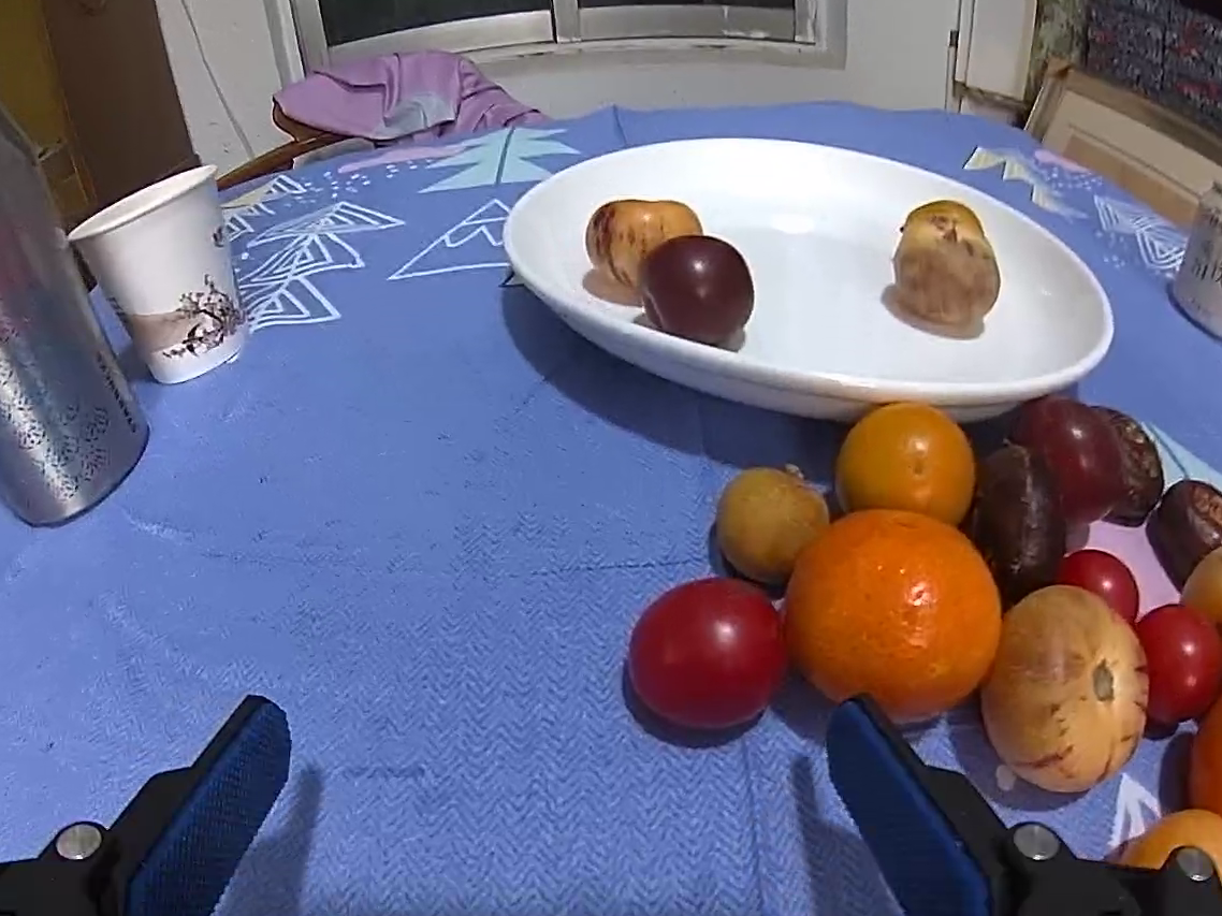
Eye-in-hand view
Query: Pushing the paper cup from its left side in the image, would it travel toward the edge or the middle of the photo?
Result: the middle
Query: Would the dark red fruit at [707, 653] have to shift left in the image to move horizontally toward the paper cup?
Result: yes
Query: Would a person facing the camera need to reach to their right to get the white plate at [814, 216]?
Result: no
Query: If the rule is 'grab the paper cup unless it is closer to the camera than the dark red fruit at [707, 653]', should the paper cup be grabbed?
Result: yes
